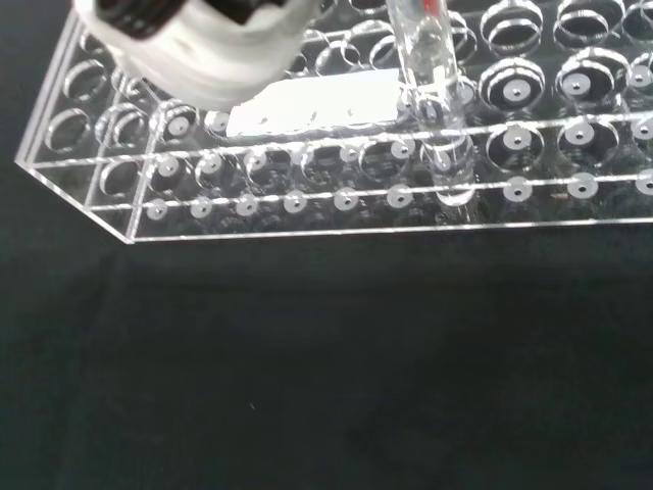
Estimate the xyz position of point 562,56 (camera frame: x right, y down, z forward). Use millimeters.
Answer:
(78, -63, 210)

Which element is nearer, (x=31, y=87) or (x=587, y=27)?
(x=587, y=27)

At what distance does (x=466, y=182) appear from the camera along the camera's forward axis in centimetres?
23.6

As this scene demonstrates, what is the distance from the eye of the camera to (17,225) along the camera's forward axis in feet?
1.060

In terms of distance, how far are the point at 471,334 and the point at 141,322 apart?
143mm

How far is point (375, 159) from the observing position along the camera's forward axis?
0.250 metres

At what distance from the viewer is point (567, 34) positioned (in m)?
0.211

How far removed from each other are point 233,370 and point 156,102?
11.6cm

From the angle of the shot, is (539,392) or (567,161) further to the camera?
(567,161)

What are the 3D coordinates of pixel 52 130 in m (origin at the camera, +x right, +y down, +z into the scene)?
(-0.109, -0.045, 0.247)

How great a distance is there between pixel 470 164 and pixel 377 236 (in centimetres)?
5.1

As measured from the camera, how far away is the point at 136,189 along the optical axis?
0.890 feet

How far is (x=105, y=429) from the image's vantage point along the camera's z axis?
0.259 meters

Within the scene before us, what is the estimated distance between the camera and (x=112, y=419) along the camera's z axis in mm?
260

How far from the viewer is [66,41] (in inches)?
10.24

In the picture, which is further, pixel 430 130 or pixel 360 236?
pixel 360 236

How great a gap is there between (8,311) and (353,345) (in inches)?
6.79
